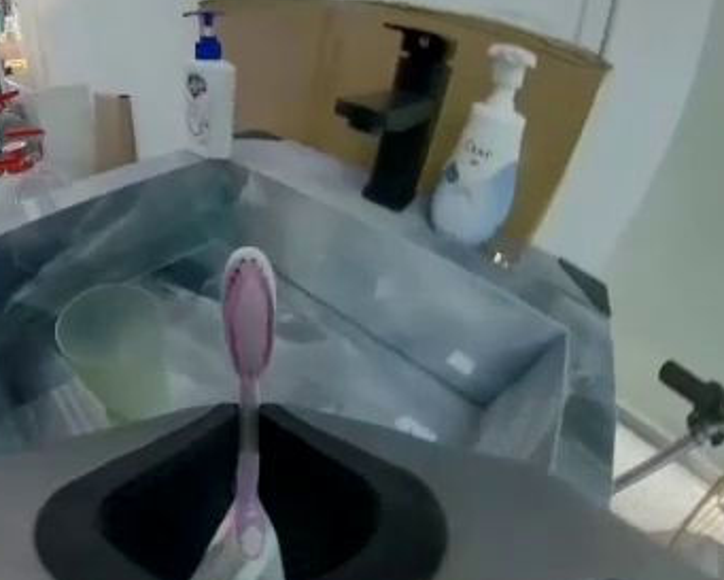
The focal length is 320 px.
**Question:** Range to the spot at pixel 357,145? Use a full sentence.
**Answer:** From where the picture was taken, the spot at pixel 357,145 is about 409 mm away.

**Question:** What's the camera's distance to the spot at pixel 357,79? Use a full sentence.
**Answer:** The z-distance from the camera to the spot at pixel 357,79 is 361 mm.

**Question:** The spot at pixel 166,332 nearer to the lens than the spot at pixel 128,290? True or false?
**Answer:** false

